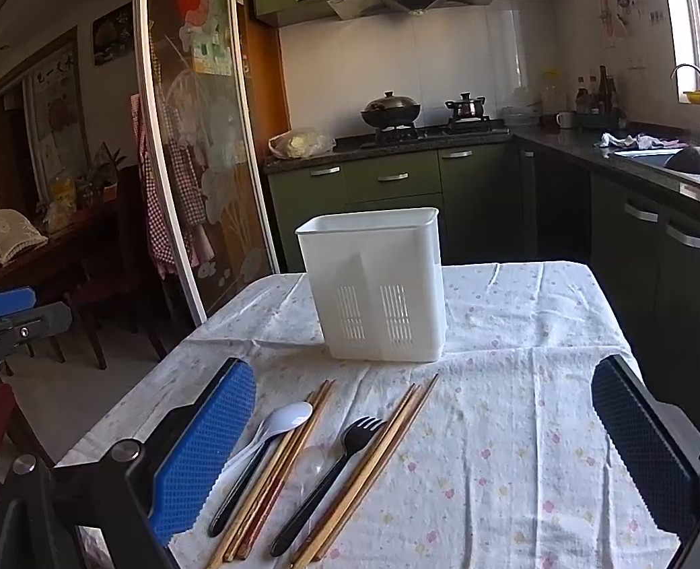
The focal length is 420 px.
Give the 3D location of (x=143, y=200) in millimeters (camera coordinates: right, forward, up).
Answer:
(-965, 1714, 358)

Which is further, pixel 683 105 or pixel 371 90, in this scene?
pixel 371 90

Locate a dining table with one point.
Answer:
(52, 248)

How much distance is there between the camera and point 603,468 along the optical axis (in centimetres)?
25.3

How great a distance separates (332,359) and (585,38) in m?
2.225

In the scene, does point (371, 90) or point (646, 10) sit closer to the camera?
point (646, 10)

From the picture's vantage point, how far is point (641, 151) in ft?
3.055

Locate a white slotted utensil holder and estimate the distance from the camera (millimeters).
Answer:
(378, 286), 418 millimeters

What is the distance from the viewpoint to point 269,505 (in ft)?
0.973

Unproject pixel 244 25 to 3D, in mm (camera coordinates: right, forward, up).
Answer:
(-608, 1820, 1321)

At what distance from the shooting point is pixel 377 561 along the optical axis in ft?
0.780

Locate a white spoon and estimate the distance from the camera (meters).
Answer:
(276, 428), 0.370 meters

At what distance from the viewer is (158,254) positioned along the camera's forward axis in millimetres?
1608

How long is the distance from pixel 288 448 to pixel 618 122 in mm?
1996

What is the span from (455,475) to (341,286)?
223 mm

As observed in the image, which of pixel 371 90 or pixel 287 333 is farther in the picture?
pixel 371 90

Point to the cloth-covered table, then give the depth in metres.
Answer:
(523, 512), 0.242 metres

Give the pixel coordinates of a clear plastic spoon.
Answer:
(311, 475)

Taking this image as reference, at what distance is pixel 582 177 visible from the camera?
3.483 ft

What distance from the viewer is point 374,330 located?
446 mm

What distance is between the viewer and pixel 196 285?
1383 millimetres

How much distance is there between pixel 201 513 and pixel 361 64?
8.102ft
